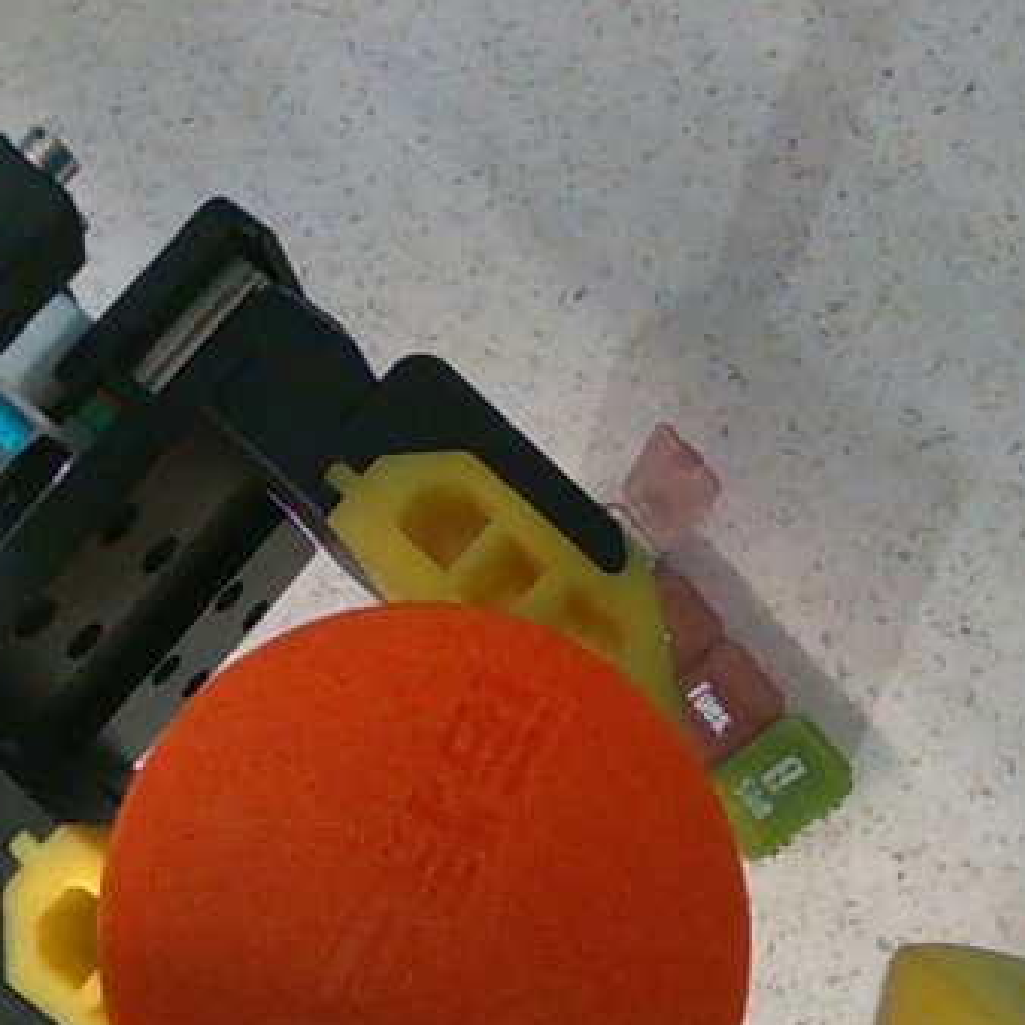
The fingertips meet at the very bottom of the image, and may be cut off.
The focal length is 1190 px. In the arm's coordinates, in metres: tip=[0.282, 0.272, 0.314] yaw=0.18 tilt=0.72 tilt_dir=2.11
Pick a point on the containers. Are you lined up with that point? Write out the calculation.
Containers: pixel (741, 720)
Spot straight below the gripper: (410, 1005)
Error right in the picture ≈ 0.019 m
Error up in the picture ≈ 0.042 m
Picture right, in the arm's axes = (cos(yaw), sin(yaw)) = (cos(0.18), sin(0.18)) = (0.984, 0.179)
Picture up, in the arm's axes = (-sin(yaw), cos(yaw)) = (-0.179, 0.984)
Move = error right × picture right + error up × picture up = 0.019 × (0.984, 0.179) + 0.042 × (-0.179, 0.984) = (0.011, 0.045) m
Target = tip + move = (0.282, 0.272) + (0.011, 0.045) = (0.293, 0.317) m
Length of the move = √(0.011² + 0.045²) = 0.046 m
Lined up (within 0.02 m)? 0.046 ≥ 0.02, so no
